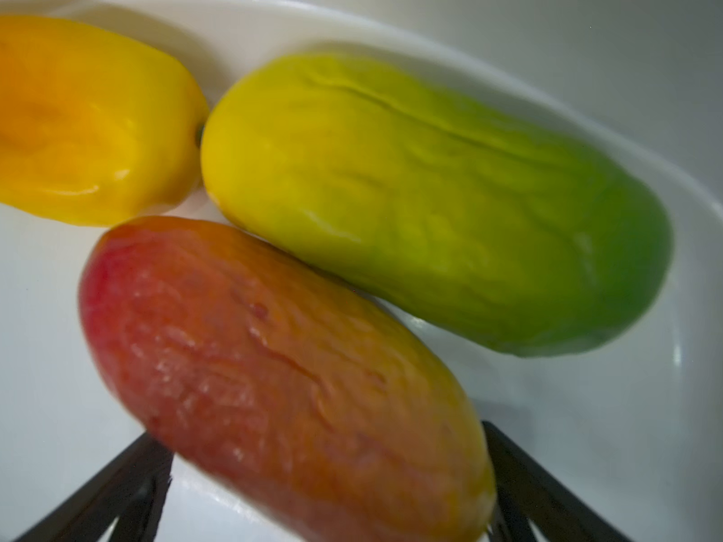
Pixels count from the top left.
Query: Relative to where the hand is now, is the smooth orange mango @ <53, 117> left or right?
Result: left
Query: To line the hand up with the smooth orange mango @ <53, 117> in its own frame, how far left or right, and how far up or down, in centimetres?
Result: left by 7.5 centimetres and up by 8.4 centimetres
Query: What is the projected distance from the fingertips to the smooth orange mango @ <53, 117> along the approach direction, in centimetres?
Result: 2.8 centimetres
